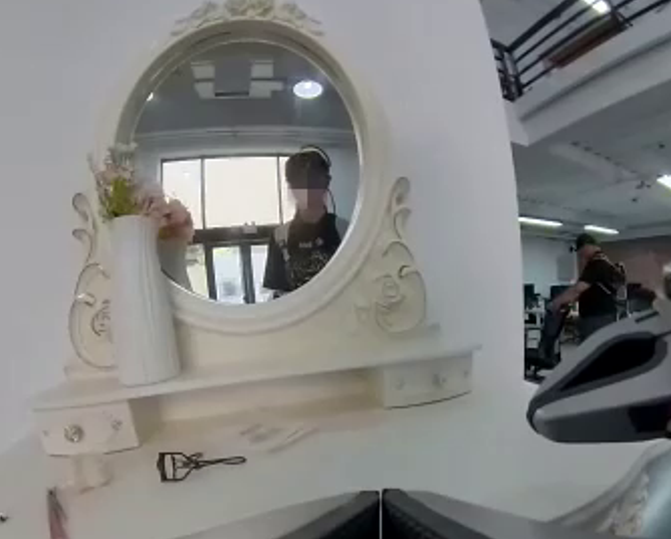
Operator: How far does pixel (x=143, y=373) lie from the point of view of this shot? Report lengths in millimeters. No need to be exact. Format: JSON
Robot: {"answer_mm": 379}
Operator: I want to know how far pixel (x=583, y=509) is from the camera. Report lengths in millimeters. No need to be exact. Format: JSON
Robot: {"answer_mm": 145}
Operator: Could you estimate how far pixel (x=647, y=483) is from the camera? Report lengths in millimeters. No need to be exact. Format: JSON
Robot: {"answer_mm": 198}
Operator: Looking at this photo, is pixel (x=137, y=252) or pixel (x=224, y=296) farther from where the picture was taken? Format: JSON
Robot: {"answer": "pixel (x=224, y=296)"}
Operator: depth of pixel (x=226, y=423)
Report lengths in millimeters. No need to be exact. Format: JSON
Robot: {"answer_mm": 433}
